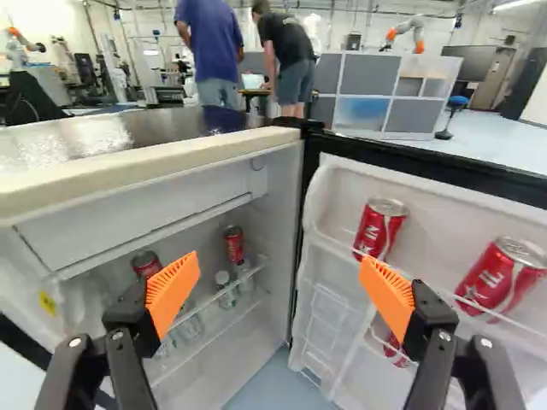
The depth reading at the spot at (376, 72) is 3.07 metres.
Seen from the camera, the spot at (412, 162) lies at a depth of 0.28 metres.
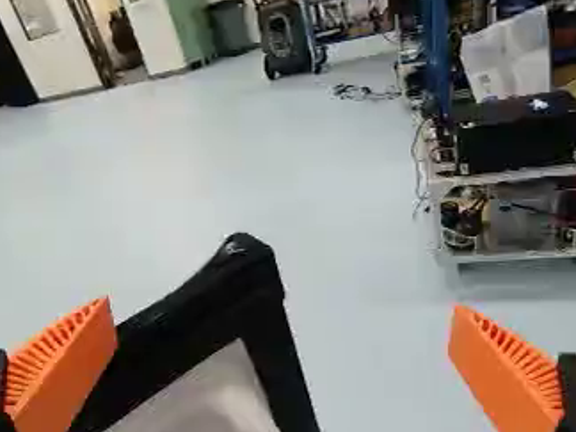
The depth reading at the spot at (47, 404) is 0.13 metres.
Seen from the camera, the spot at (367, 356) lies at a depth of 1.17 metres.
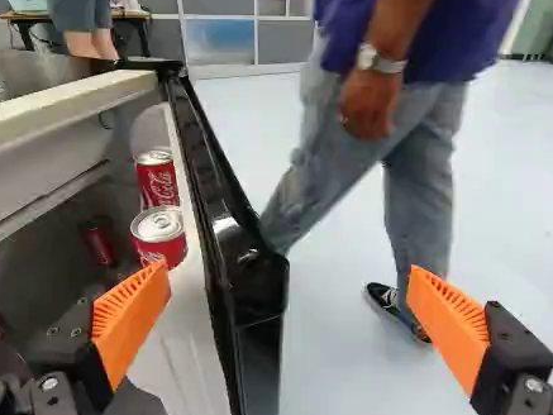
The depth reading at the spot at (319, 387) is 0.84 metres.
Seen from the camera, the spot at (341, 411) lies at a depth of 0.79 metres.
